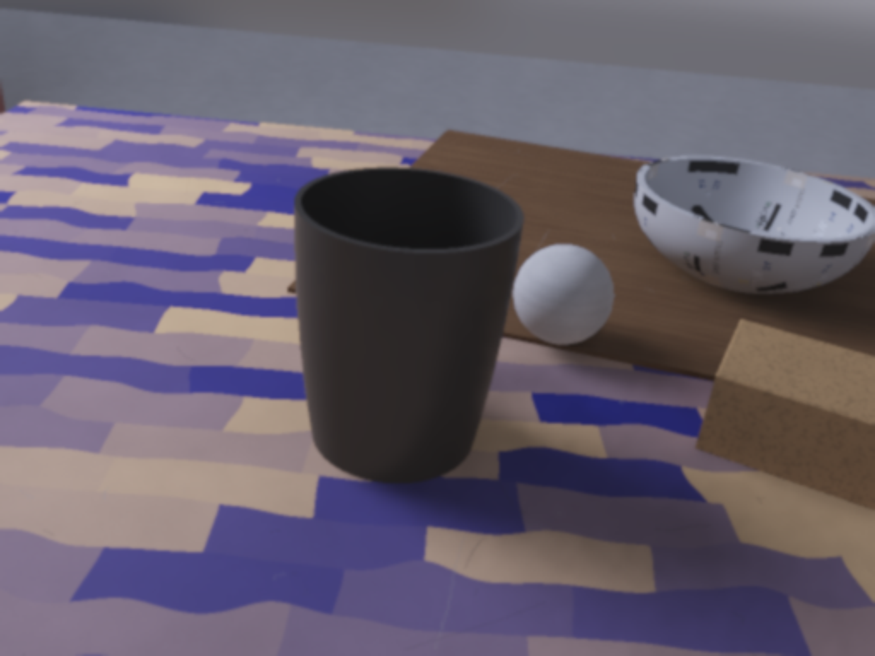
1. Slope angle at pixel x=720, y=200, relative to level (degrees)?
57°
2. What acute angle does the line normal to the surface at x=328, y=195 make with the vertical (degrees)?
89°
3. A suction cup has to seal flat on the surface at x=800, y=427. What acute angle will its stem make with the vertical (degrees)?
90°
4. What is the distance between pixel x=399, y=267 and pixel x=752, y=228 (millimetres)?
322 mm
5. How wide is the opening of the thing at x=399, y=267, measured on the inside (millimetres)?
68 mm
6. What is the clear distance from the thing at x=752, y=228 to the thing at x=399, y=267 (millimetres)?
129 mm
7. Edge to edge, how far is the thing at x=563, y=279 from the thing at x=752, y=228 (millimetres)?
63 mm
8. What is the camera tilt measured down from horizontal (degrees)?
29°
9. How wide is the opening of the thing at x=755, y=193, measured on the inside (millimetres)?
115 mm
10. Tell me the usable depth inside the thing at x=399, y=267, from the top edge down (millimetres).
82 mm
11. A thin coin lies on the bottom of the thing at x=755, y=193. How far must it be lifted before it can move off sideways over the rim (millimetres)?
36 mm
